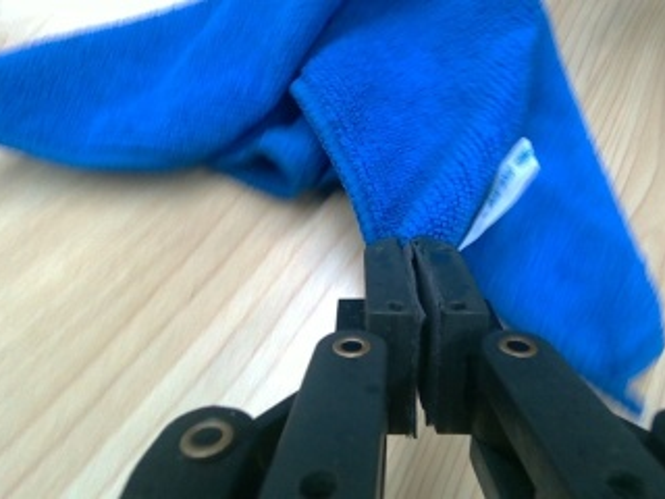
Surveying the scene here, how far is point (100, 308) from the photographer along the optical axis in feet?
0.485

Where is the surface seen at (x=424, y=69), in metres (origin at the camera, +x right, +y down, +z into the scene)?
(0.031, -0.060, 0.150)

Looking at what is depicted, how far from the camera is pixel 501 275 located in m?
0.130

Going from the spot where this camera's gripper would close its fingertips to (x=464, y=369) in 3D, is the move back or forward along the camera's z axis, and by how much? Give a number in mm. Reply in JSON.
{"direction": "back", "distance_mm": 37}

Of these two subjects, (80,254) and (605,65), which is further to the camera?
(605,65)

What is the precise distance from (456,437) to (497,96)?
99mm

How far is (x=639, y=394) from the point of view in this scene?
0.110 metres

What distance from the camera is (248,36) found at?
159 mm

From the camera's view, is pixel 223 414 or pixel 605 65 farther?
pixel 605 65

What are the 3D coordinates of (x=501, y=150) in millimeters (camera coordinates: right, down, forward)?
(49, -28, 127)

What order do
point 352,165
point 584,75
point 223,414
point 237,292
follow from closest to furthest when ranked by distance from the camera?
1. point 223,414
2. point 352,165
3. point 237,292
4. point 584,75

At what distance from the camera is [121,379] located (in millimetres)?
137

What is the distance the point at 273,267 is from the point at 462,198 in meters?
0.067

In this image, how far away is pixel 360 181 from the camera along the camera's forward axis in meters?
0.121

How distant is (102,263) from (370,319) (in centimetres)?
11.5

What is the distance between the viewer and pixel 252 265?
0.152 meters

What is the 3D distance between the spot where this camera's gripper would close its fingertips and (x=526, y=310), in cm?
3.8

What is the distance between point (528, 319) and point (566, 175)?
6.6 centimetres

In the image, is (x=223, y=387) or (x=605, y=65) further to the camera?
(x=605, y=65)

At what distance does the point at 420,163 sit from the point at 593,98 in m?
0.107

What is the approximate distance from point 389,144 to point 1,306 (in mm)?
133

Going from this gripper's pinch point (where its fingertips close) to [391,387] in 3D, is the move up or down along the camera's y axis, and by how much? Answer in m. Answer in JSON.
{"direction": "down", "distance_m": 0.017}

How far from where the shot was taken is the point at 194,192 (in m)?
0.168

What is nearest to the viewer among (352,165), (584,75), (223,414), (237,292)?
(223,414)

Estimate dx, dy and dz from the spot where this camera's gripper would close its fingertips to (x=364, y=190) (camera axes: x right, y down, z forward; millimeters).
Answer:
(-9, -23, 7)

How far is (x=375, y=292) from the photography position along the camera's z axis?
8.4cm

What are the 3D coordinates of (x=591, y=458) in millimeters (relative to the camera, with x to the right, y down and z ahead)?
(29, 23, 48)
